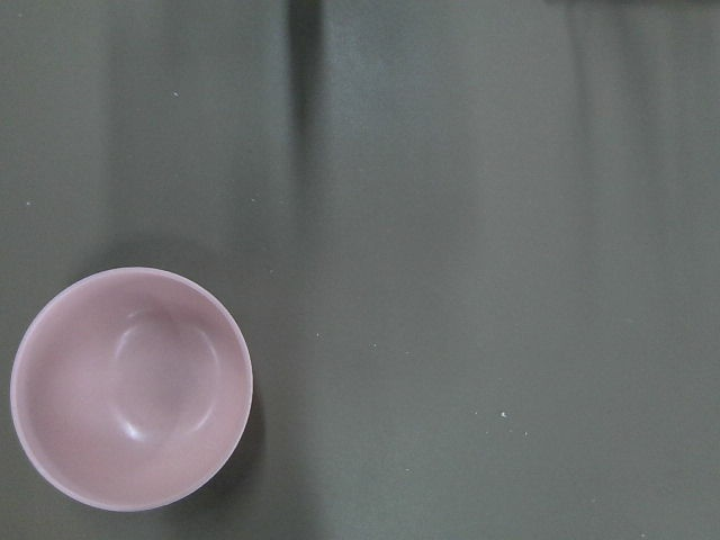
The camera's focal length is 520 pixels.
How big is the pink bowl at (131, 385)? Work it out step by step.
Real size ≈ 13.4 cm
Edges: (131, 268), (131, 510)
Size in the image = 510 - 268 = 242 px
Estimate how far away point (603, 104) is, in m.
0.37
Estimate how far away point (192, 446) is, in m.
0.33
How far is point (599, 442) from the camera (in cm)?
34.9
